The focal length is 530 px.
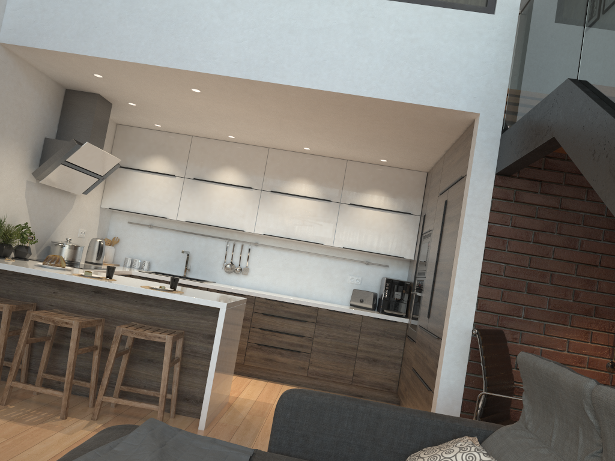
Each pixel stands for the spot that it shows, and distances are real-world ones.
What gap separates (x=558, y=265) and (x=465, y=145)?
3.50 ft

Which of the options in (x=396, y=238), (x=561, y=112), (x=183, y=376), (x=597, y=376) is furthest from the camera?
(x=396, y=238)

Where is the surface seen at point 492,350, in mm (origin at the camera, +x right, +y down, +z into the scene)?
(1095, 714, 3158)

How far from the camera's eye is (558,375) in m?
1.76

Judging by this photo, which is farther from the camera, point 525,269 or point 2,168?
point 2,168

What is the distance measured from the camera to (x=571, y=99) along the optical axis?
8.05 ft

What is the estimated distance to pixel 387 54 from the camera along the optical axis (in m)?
3.67

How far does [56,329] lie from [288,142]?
280cm

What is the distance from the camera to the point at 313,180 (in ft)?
18.8

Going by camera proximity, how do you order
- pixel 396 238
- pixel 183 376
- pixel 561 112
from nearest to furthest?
pixel 561 112 < pixel 183 376 < pixel 396 238

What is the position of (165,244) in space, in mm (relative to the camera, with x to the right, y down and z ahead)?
(-1624, 161, 6090)

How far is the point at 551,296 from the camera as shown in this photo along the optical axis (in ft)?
11.4

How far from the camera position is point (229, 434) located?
11.6 feet

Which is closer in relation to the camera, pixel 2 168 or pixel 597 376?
pixel 597 376

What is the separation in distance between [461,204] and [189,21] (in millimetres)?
2309

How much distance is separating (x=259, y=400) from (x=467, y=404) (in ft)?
6.05

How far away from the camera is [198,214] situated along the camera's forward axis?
18.9 feet

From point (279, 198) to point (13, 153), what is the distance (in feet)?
8.36

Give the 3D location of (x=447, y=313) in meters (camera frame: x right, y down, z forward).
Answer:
(0.94, 0.56, 3.59)

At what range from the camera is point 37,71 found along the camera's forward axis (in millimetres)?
4346

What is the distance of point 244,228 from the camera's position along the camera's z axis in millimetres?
5730

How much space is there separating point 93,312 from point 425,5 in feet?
10.5
